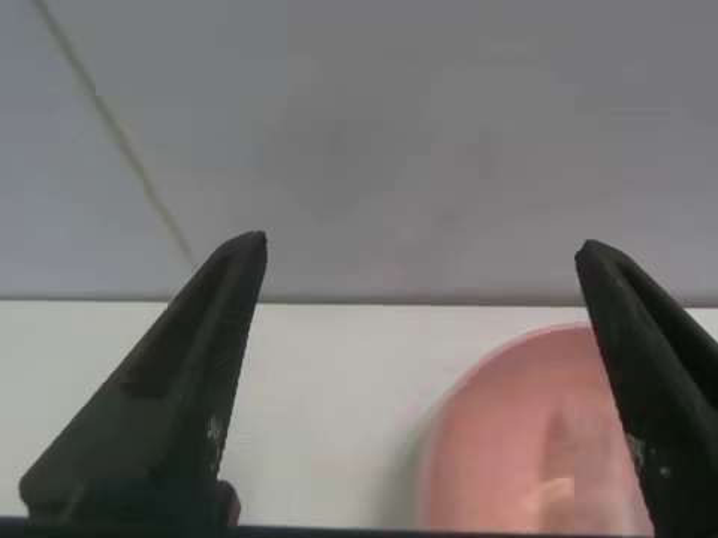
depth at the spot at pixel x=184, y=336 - 9 cm
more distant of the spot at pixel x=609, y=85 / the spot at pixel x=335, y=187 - The spot at pixel x=335, y=187
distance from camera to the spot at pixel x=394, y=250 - 28 cm
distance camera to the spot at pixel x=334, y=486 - 25 cm
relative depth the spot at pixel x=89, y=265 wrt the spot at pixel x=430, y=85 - 12 cm
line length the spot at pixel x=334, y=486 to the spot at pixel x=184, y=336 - 19 cm
